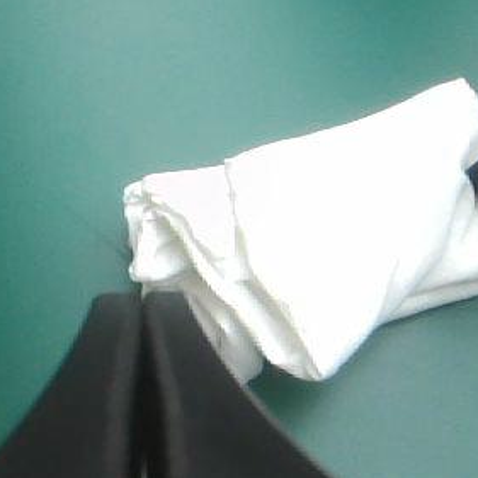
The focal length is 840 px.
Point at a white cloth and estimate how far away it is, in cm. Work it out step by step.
Position in the image: (303, 242)
Edge pixels: (301, 139), (364, 340)
Size in the image = sqrt((364 - 301)^2 + (340 - 139)^2) = 211 px
Physical size: about 12.1 cm
Depth = focal length * physical size / size in the image = 840 * 12.1 / 211 = 48.2 cm
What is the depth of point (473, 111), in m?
0.498
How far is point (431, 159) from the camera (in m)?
0.475
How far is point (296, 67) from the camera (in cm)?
57.3
